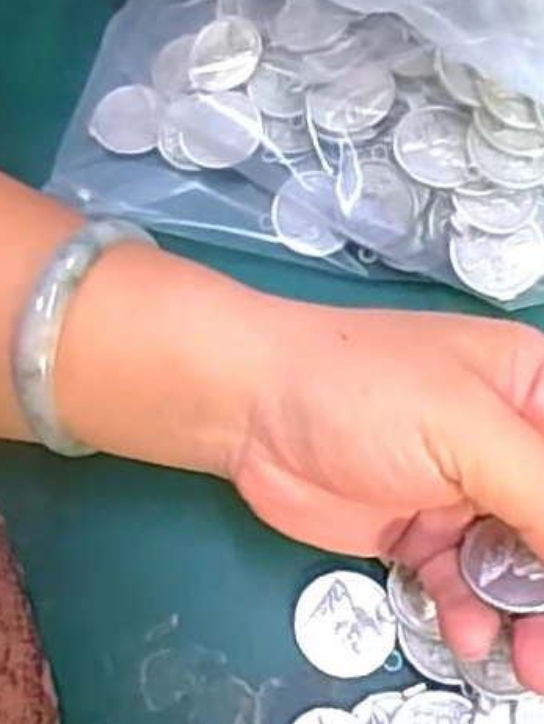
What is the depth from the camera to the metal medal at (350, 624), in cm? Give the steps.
Edge pixels: (343, 570), (343, 679)
Real size across the line of sight ≈ 3.2 cm
Size in pixels = 679 - 570 = 109 px
Focal length ≈ 970 px
Distance from the camera = focal length * real size / size in pixels = 970 * 3.2 / 109 = 28.5 cm
